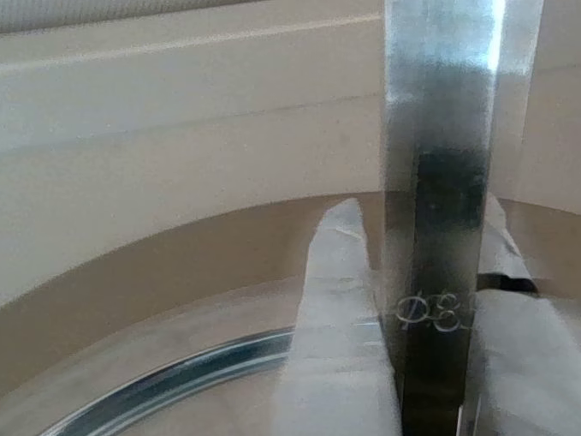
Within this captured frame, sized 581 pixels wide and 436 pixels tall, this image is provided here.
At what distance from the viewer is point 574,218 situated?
0.474 ft

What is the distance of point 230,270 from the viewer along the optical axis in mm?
143

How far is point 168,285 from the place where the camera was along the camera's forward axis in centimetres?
14.1

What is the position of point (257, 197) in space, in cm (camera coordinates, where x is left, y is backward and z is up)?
(0.9, -16.4, 0.6)

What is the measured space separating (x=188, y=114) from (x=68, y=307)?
7.6cm

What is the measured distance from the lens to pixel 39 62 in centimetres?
17.6

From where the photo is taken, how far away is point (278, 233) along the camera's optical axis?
0.149 metres

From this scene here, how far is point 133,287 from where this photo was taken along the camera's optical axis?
0.465ft

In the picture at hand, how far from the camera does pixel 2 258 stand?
159 mm

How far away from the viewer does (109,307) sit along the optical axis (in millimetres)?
139

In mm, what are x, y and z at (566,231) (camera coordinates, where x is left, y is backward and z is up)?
(-76, -142, -4)

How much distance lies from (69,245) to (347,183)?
0.079 m

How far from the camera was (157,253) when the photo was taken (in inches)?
5.83

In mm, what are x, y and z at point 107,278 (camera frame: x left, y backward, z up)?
(45, -144, -15)
